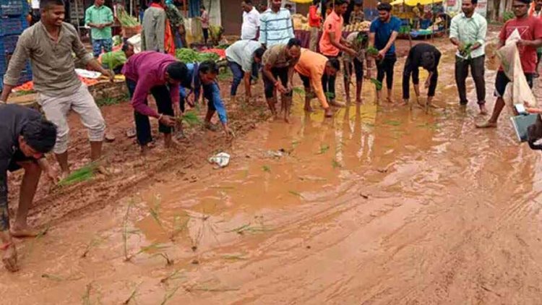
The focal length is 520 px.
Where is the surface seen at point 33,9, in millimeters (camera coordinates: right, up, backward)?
(-6174, 3712, -13477)

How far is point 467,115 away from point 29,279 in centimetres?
619

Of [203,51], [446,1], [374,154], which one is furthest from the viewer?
[446,1]

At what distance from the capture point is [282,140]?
6.31 meters

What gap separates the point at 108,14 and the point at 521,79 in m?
7.41

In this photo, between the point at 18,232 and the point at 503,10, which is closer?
the point at 18,232

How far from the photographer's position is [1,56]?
7.57 meters

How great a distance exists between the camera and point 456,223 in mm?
4113

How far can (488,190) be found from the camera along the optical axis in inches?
188

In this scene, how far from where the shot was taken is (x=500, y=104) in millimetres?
6555

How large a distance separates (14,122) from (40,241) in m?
0.99

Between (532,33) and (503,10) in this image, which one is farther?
(503,10)

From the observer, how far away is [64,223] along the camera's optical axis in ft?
13.4

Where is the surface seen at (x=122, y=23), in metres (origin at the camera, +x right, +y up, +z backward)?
(-3.39, 2.94, -11.83)

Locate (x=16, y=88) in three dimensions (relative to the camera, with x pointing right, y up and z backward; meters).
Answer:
(-3.70, 0.93, -7.52)

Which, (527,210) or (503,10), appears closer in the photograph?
(527,210)

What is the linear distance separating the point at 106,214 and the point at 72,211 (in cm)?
29

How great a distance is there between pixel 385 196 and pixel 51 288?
283cm

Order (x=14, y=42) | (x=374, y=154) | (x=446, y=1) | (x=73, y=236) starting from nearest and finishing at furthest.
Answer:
(x=73, y=236) < (x=374, y=154) < (x=14, y=42) < (x=446, y=1)

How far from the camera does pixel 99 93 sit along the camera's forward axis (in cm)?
799

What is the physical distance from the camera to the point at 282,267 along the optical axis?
3.47 metres

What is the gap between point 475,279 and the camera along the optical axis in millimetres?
3338

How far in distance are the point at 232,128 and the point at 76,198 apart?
253cm
